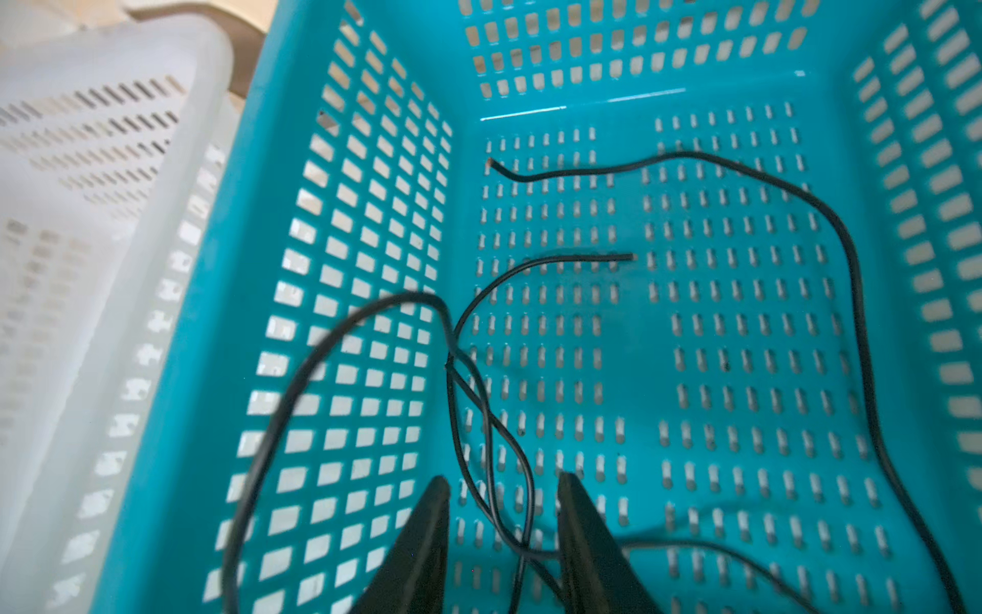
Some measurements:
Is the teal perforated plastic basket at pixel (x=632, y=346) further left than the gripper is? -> no
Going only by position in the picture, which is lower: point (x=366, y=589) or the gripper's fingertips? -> point (x=366, y=589)
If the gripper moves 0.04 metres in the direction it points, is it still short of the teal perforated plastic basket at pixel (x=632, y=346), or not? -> yes
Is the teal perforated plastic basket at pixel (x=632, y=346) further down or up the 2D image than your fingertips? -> up
